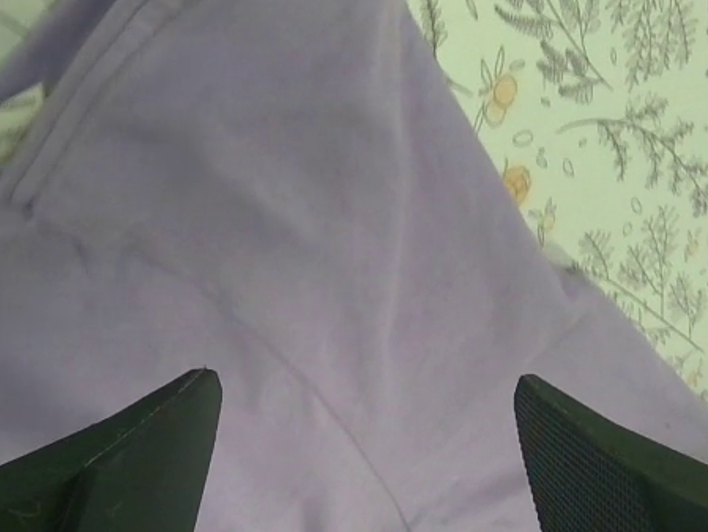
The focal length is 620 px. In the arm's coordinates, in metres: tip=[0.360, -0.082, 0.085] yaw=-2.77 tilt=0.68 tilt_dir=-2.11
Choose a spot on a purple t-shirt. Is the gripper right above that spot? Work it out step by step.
Purple t-shirt: at (251, 190)
Going straight down, the gripper lands at: (251, 283)
Gap right in the picture ≈ 0.002 m
Gap up in the picture ≈ 0.030 m
Picture right, in the arm's axes = (cos(yaw), sin(yaw)) = (cos(-2.77), sin(-2.77)) = (-0.932, -0.363)
Picture up, in the arm's axes = (-sin(yaw), cos(yaw)) = (0.363, -0.932)
Move = gap right × picture right + gap up × picture up = 0.002 × (-0.932, -0.363) + 0.030 × (0.363, -0.932) = (0.009, -0.029) m
Goal = tip + move = (0.360, -0.082) + (0.009, -0.029) = (0.369, -0.111) m
Length of the move = √(0.009² + (-0.029)²) = 0.030 m
Lined up (within 0.02 m)? 0.030 ≥ 0.02, so no
